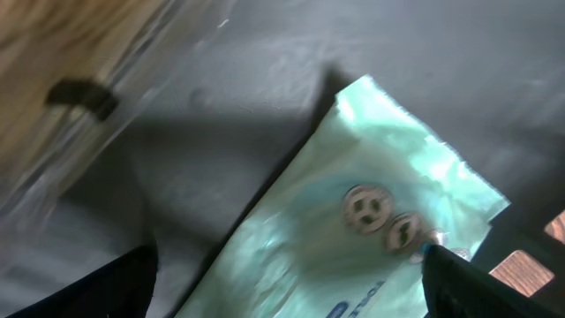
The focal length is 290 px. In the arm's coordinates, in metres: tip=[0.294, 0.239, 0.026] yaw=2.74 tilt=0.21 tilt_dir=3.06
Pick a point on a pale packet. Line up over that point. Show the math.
Pale packet: pixel (353, 230)
Going straight down, the gripper lands at: (280, 261)
Gap right in the picture ~ 0.022 m
Gap up in the picture ~ 0.013 m
Picture right, in the arm's axes = (cos(yaw), sin(yaw)) = (cos(2.74), sin(2.74)) = (-0.920, 0.391)
Picture up, in the arm's axes = (-sin(yaw), cos(yaw)) = (-0.391, -0.920)
Move = gap right * picture right + gap up * picture up = 0.022 * (-0.920, 0.391) + 0.013 * (-0.391, -0.920) = (-0.025, -0.003) m
New position = tip + move = (0.294, 0.239) + (-0.025, -0.003) = (0.269, 0.236) m
Distance to move = sqrt((-0.025)**2 + (-0.003)**2) = 0.025 m
Lined up before the move (within 0.02 m)? 0.025 >= 0.02, so no
